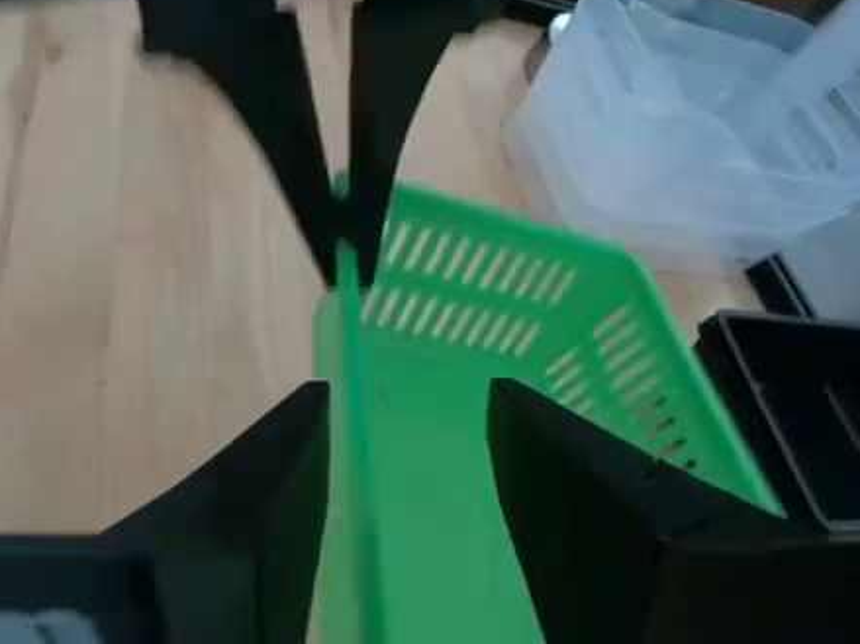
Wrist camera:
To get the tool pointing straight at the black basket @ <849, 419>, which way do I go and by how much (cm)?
Right: 29.5 centimetres / down: 14.9 centimetres.
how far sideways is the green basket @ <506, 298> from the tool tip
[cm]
Right: 4.7 centimetres.
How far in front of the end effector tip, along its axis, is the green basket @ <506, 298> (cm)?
About 12.0 centimetres.
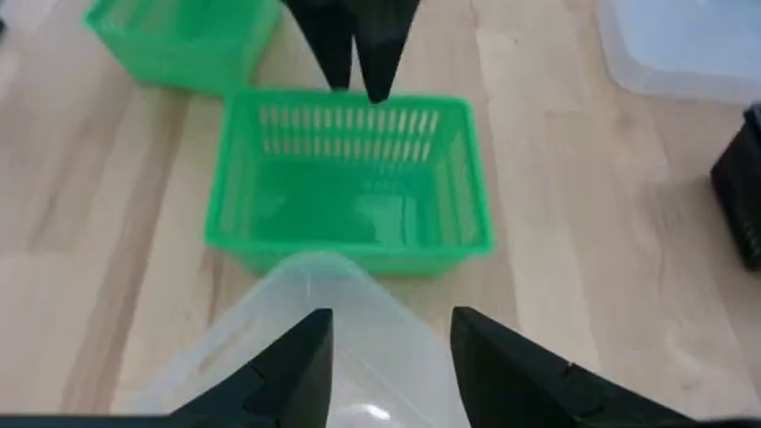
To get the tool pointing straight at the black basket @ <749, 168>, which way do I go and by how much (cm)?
Right: 25.5 centimetres / up: 0.3 centimetres.
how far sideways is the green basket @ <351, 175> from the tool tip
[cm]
Left: 0.9 centimetres.
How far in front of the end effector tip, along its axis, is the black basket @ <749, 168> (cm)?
About 19.7 centimetres.
